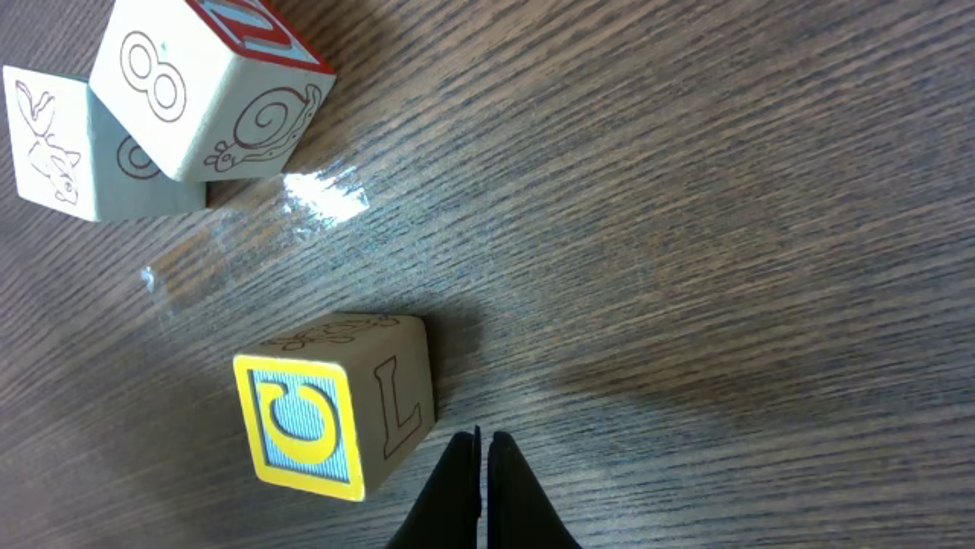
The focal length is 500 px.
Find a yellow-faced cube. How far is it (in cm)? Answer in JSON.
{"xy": [332, 380], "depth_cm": 8.9}
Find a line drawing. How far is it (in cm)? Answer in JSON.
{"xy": [55, 160], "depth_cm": 11.0}
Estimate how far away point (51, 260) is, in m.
0.172
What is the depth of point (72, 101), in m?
0.103
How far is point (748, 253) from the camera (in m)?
0.087
